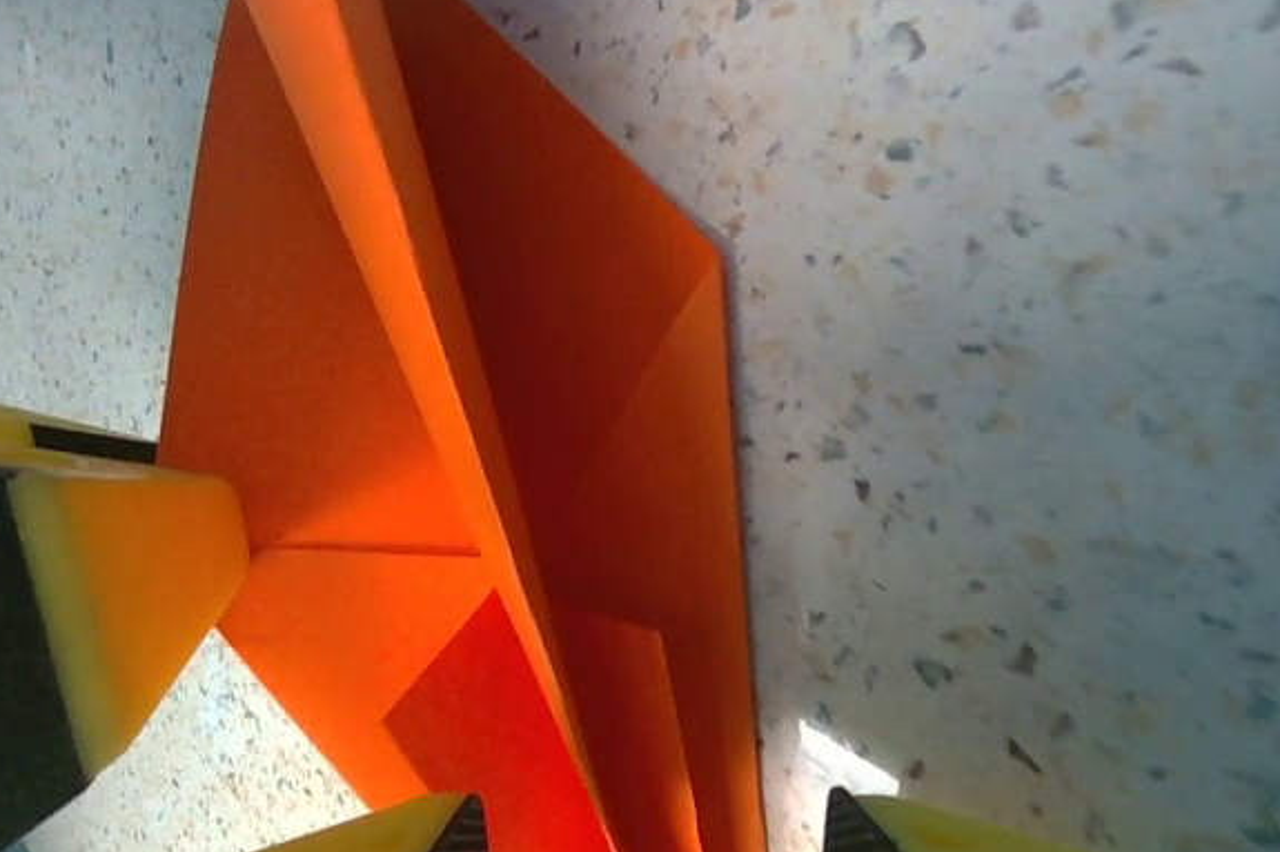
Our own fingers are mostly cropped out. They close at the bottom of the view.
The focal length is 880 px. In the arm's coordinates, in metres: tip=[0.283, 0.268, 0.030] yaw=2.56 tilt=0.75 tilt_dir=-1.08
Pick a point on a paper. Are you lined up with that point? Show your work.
Paper: pixel (375, 417)
Going straight down, the gripper lands at: (760, 775)
Error right in the picture ≈ -0.062 m
Error up in the picture ≈ 0.044 m
Picture right, in the arm's axes = (cos(yaw), sin(yaw)) = (cos(2.56), sin(2.56)) = (-0.836, 0.549)
Picture up, in the arm's axes = (-sin(yaw), cos(yaw)) = (-0.549, -0.836)
Move = error right × picture right + error up × picture up = -0.062 × (-0.836, 0.549) + 0.044 × (-0.549, -0.836) = (0.028, -0.071) m
Target = tip + move = (0.283, 0.268) + (0.028, -0.071) = (0.311, 0.197) m
Distance to move = √(0.028² + (-0.071)²) = 0.076 m
Lined up (within 0.02 m)? 0.076 ≥ 0.02, so no
